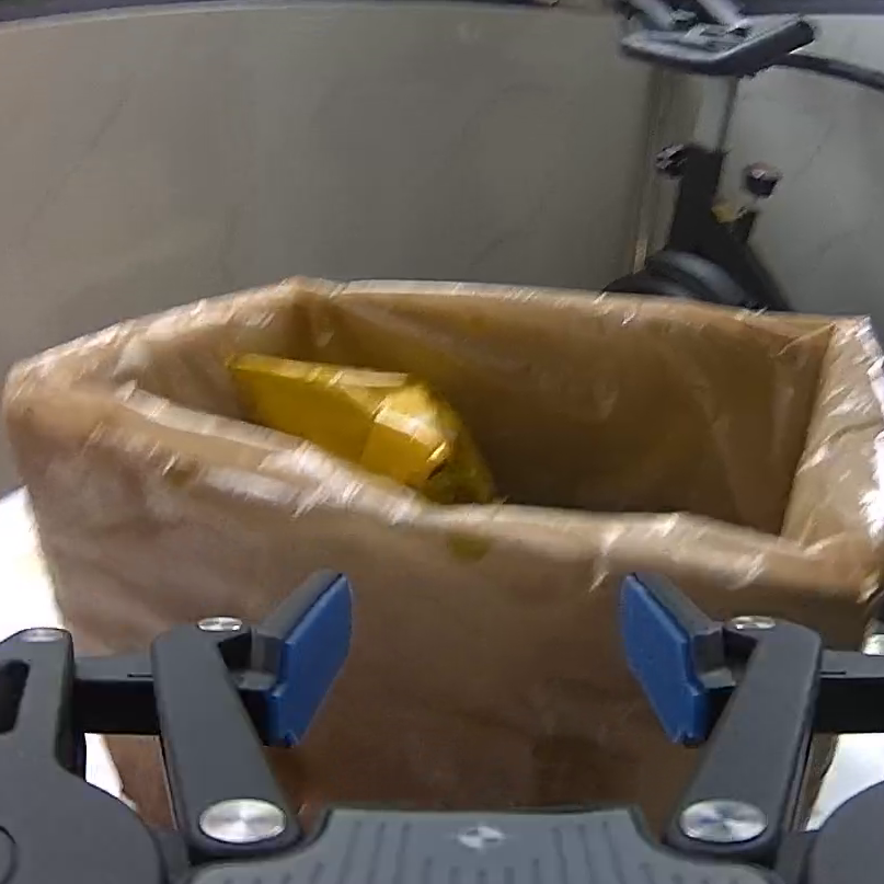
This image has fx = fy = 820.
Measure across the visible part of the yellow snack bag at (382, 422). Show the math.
Real span: about 13.3 cm
Edge pixels: (235, 358), (488, 468)
Span in the image = sqrt((488 - 235)^2 + (468 - 358)^2) = 276 px
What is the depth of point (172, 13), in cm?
106.9
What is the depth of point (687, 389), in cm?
35.5
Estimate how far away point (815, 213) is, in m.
1.315
